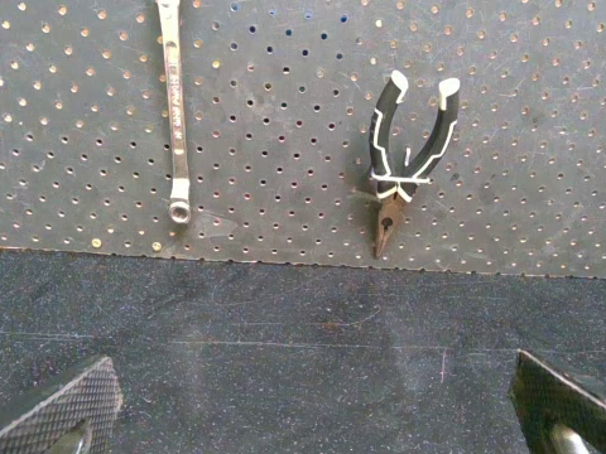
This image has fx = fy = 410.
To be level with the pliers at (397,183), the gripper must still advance 22.9 cm.
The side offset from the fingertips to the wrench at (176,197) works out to 12.1 cm left.
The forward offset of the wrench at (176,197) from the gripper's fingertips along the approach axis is 23.1 cm.
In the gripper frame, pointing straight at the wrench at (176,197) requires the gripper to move down.
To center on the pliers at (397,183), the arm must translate right.
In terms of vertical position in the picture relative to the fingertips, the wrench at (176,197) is further up.
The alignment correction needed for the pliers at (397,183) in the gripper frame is 5.5 cm right and 3.5 cm down.
